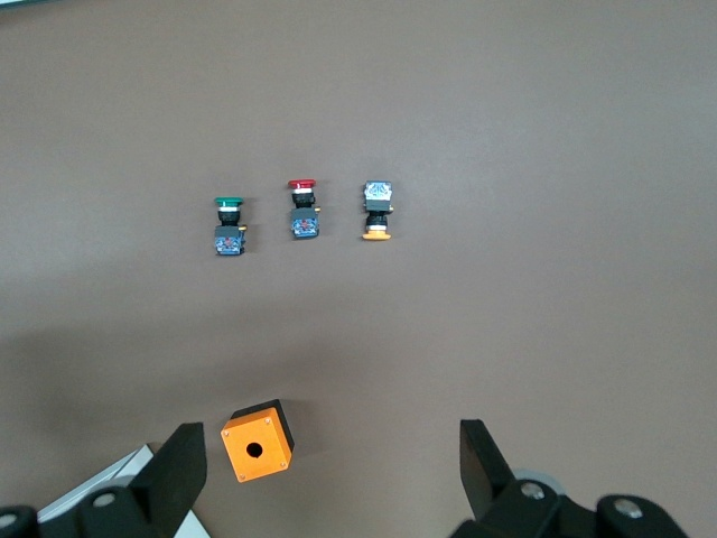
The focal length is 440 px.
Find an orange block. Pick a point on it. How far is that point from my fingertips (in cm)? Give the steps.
Where the fingertips would meet: at (332, 428), depth ~ 16.4 cm
Orange block: at (258, 437), depth ~ 58.0 cm
Forward = object depth - fingertip depth = 58.0 - 16.4 = 41.6 cm
Right of the fingertips ~ -12.7 cm
Down from the fingertips ~ 16.4 cm
Total distance = sqrt(forward**2 + right**2 + down**2) = sqrt(41.6**2 + (-12.7)**2 + 16.4**2) = 46.5 cm
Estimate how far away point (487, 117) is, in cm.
59.4
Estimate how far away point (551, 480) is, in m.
0.653
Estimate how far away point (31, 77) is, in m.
0.587
